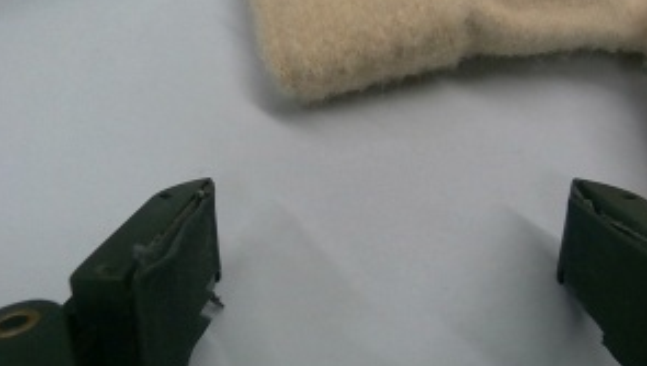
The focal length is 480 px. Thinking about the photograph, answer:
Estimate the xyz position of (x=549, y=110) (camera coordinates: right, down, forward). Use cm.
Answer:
(6.2, -2.0, 12.7)

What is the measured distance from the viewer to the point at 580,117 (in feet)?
0.41

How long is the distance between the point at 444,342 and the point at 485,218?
0.03 meters

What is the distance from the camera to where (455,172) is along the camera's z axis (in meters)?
0.12

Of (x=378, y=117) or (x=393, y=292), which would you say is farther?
(x=378, y=117)

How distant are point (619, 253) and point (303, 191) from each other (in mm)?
69

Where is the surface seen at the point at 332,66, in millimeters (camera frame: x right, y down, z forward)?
(2, -28, 116)

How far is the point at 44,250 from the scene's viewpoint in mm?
112

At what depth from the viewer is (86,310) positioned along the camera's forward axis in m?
0.06

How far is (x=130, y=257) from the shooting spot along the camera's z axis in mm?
65

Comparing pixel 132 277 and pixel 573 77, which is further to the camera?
pixel 573 77

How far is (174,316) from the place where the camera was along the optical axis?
0.07 m

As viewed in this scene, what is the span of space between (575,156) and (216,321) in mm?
97

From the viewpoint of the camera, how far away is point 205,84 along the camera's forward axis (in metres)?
0.13

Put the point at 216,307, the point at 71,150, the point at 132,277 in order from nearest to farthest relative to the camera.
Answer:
the point at 132,277, the point at 216,307, the point at 71,150

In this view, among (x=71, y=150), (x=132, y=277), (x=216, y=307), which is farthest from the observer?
(x=71, y=150)

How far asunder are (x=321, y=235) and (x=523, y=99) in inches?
2.68

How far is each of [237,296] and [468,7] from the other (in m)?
0.09

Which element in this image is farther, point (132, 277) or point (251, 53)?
point (251, 53)

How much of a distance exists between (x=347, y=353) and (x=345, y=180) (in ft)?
0.14

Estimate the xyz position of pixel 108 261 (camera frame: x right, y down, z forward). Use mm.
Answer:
(-28, 10, 64)

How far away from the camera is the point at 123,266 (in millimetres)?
63

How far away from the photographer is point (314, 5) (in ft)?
0.39
